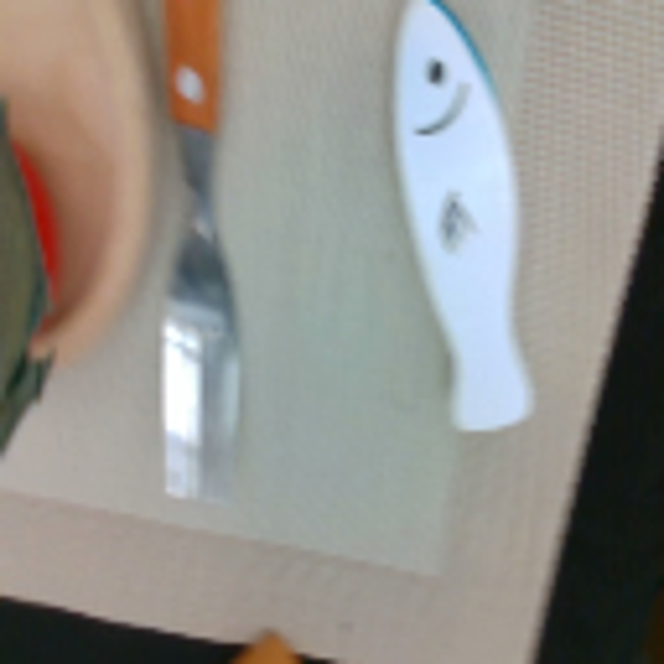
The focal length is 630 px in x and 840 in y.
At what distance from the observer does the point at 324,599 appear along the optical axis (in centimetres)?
28.4

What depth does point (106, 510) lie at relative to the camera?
0.863 ft

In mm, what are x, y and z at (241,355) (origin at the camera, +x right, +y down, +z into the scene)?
(-35, 5, 243)

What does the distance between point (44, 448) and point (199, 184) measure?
10.4 centimetres

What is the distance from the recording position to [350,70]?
0.211 metres

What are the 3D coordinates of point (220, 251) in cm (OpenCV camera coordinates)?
(-4.0, -2.4, 22.8)

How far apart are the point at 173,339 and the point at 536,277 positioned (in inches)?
5.42

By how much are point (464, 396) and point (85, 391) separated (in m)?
0.146

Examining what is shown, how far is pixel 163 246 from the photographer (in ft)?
0.742

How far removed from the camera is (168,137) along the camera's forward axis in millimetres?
214

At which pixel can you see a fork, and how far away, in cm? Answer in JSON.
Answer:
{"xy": [194, 287], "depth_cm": 23.2}

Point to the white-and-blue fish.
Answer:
(459, 210)

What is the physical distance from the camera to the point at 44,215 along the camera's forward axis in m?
0.216

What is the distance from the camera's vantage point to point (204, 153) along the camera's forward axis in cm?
21.6

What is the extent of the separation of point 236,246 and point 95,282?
0.158ft

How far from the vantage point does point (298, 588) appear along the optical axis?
282mm
